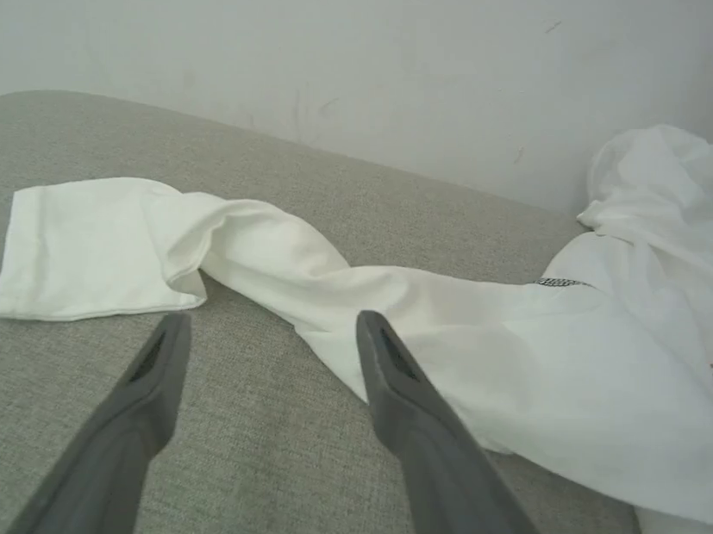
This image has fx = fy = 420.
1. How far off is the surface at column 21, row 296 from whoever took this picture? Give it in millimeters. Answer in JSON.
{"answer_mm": 163}
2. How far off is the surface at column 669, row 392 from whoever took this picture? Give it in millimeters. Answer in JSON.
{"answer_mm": 156}
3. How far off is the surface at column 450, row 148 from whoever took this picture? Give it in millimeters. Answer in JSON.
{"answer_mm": 524}
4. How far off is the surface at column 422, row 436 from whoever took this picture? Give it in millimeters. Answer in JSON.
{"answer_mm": 73}
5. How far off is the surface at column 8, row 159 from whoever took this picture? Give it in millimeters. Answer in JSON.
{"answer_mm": 251}
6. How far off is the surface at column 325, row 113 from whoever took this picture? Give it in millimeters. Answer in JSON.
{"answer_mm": 515}
